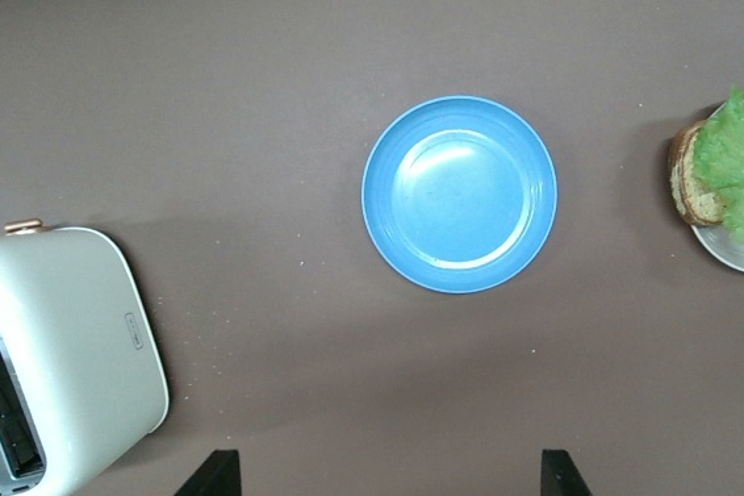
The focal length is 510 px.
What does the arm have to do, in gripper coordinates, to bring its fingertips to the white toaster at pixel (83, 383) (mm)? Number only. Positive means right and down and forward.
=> -273, 56, 249
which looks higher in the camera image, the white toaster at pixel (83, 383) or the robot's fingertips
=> The white toaster at pixel (83, 383)
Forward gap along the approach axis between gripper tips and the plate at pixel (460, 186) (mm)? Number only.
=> 375
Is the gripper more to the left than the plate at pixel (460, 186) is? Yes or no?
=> Yes
